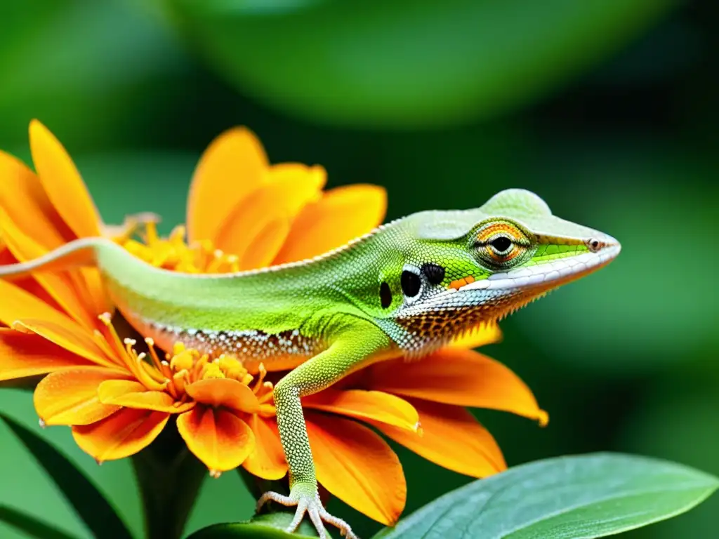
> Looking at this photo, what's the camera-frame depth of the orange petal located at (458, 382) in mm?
111 millimetres.
